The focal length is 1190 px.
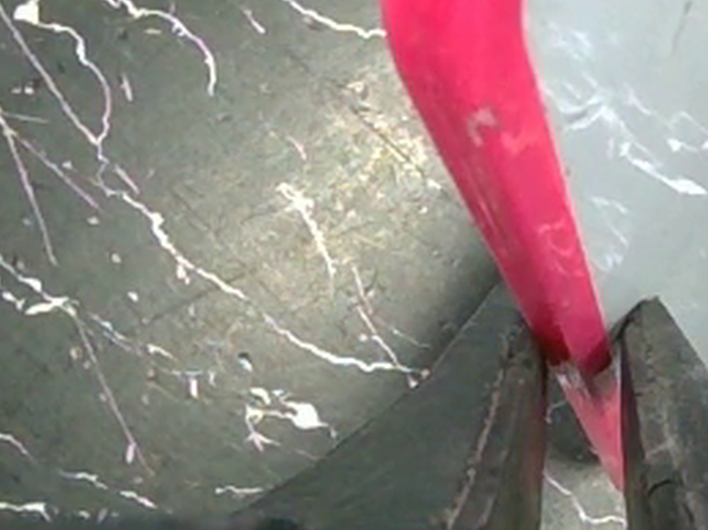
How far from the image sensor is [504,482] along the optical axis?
0.09 metres

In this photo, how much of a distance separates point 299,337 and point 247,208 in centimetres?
3.6

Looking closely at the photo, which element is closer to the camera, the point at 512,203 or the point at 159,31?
the point at 512,203

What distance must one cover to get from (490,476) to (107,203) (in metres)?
0.24

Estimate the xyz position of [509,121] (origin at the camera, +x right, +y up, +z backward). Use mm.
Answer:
(9, 9, -70)

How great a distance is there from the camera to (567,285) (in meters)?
0.11

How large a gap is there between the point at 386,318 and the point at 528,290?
21.0 centimetres

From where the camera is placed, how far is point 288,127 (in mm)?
321

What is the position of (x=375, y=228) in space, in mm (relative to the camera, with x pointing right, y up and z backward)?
(7, 10, -319)

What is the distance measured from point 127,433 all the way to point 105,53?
0.319 ft

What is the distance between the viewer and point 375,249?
31.8 centimetres

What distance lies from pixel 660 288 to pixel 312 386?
0.617ft

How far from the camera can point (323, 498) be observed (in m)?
0.09

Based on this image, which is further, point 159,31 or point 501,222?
point 159,31

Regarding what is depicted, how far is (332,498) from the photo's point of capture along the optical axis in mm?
86

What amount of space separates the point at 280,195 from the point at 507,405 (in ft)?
0.71

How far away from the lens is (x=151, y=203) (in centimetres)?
31.9

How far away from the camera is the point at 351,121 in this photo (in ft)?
1.05

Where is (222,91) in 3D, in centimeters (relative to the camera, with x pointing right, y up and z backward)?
(-3.3, 4.6, -32.2)

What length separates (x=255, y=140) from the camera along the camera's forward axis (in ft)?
1.05
